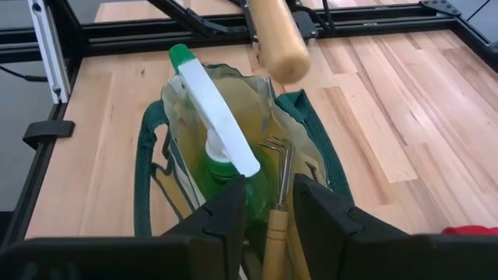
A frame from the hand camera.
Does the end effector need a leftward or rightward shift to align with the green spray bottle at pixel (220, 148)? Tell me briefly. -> Should be left.
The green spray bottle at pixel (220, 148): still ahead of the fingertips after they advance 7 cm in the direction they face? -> nope
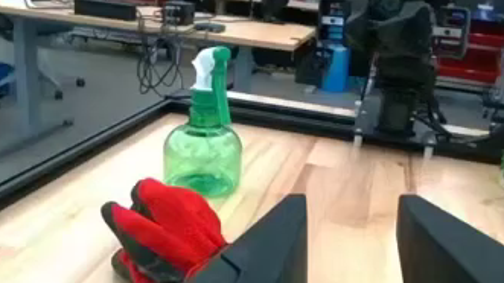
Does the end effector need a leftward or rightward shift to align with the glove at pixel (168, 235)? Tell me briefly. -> Should be left.
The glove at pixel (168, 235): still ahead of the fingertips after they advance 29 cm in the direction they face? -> nope
